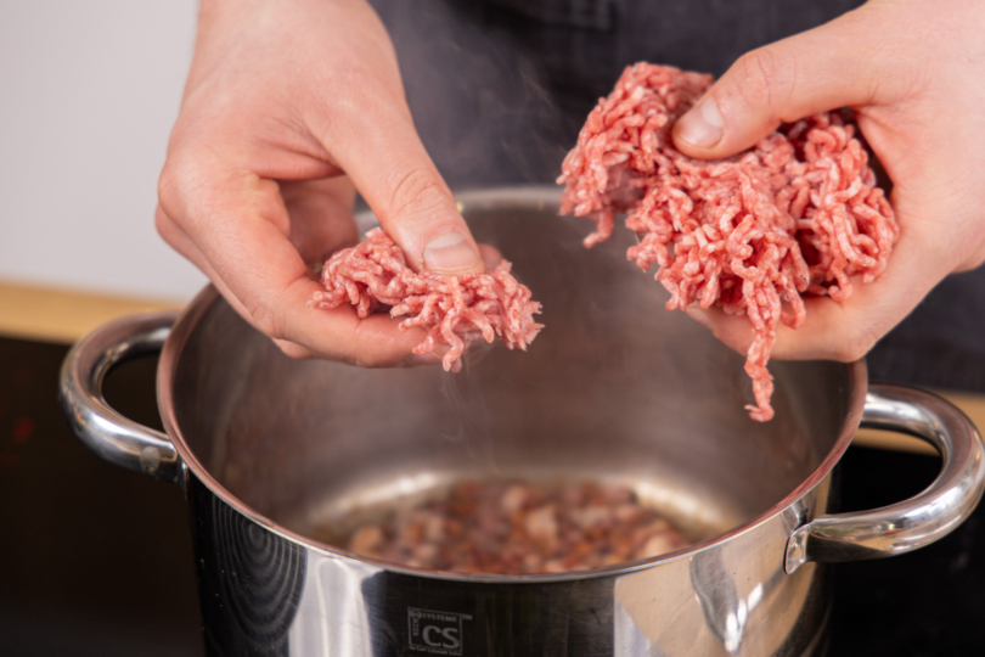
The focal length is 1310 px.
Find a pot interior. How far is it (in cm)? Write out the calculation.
Pixel: (511, 399)
Endpoints: (175, 409), (856, 385)
Span in the image = sqrt((856 - 175)^2 + (409 - 385)^2) = 681 px
Actual span: about 26.6 cm
Distance from the camera = focal length * actual span / span in the image = 1310 * 26.6 / 681 = 51.2 cm
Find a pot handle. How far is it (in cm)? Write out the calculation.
Pixel: (100, 413)
Endpoints: (105, 324), (130, 469)
Span in the image = sqrt((130 - 105)^2 + (469 - 324)^2) = 147 px
Actual span: about 4.4 cm
Distance from the camera = focal length * actual span / span in the image = 1310 * 4.4 / 147 = 39.2 cm
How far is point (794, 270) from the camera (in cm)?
38.2
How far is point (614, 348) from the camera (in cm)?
51.3
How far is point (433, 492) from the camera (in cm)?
53.1
